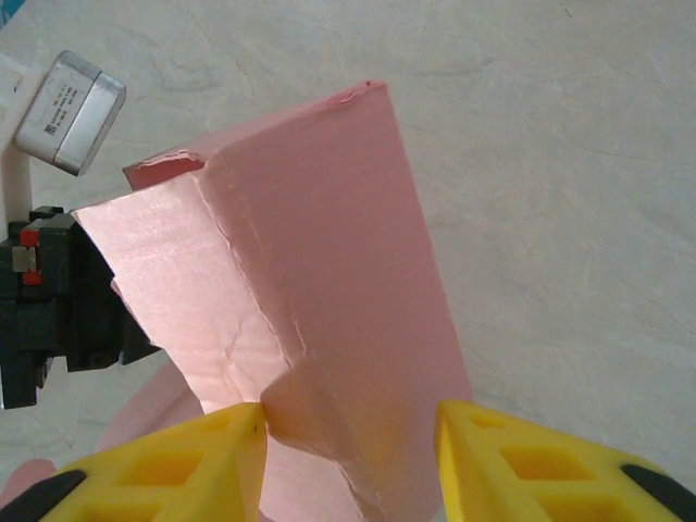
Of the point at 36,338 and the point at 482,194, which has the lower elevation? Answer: the point at 482,194
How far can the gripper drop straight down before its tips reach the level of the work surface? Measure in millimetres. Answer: 199 mm
